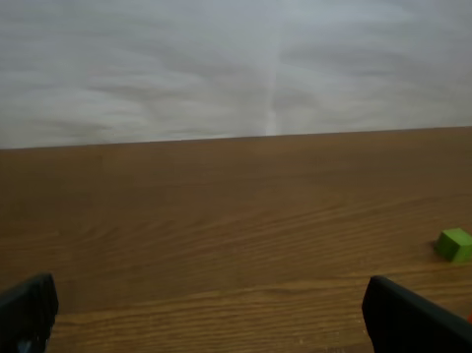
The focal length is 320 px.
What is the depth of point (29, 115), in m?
0.570
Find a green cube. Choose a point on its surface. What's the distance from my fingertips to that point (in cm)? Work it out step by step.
Where the fingertips would meet: pixel (207, 295), depth ≈ 9.7 cm
Green cube: pixel (456, 246), depth ≈ 35.3 cm
Ahead = object depth - fingertip depth = 35.3 - 9.7 = 25.6 cm
Right of the fingertips ≈ 27.9 cm
Down from the fingertips ≈ 4.1 cm
Total distance = sqrt(ahead^2 + right^2 + down^2) = sqrt(25.6^2 + 27.9^2 + 4.1^2) = 38.1 cm
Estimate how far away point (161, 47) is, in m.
0.553
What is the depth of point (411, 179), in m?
0.530
